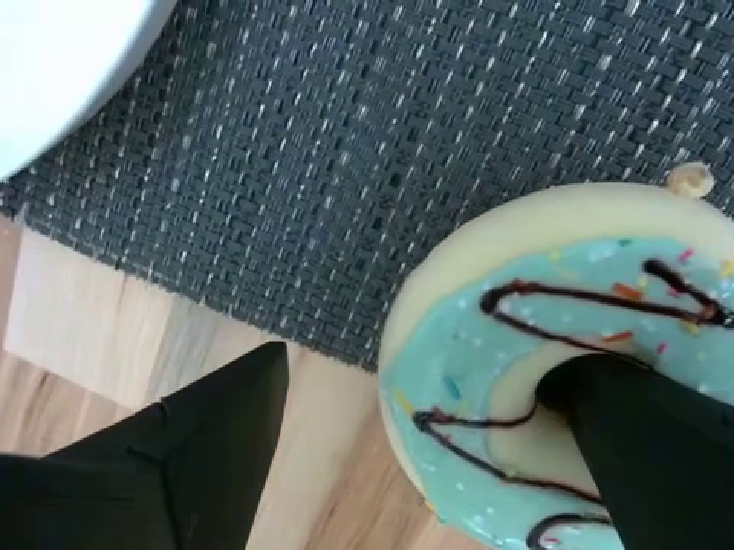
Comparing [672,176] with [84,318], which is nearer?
[672,176]

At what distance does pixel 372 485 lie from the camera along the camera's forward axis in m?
0.135

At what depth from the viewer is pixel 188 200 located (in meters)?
0.118

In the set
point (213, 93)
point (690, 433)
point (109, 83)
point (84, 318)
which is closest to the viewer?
point (690, 433)

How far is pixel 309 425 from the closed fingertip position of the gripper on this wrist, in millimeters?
42

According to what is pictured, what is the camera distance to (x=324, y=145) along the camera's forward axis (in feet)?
0.360

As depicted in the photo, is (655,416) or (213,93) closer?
(655,416)

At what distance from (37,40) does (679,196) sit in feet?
0.373

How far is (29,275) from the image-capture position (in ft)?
0.433

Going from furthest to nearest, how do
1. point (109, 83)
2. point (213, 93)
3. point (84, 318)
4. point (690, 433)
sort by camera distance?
point (84, 318), point (213, 93), point (109, 83), point (690, 433)

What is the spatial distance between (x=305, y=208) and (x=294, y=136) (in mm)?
16

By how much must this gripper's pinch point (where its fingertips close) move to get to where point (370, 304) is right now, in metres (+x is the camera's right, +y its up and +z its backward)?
(-0.013, 0.013, -0.009)

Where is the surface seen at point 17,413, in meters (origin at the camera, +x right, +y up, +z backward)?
(-0.103, -0.041, -0.147)

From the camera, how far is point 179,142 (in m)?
0.114

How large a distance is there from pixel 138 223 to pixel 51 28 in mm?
47

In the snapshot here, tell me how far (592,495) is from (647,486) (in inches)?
0.83

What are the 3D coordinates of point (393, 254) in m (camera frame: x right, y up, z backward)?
(0.006, 0.005, -0.115)

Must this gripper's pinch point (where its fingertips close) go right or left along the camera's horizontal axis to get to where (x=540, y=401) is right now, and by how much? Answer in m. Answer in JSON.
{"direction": "right", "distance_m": 0.020}

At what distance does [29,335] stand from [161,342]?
0.039 meters

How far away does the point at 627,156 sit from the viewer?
10.0 cm

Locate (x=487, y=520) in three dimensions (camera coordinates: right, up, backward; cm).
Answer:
(2.4, -4.9, -9.8)

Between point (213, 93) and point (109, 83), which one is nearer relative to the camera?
point (109, 83)

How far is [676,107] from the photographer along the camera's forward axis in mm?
96

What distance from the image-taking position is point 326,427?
131mm

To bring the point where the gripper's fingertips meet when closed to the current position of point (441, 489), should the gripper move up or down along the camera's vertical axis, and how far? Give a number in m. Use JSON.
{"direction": "down", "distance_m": 0.023}

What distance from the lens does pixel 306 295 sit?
120 millimetres

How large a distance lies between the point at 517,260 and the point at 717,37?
6.1 cm
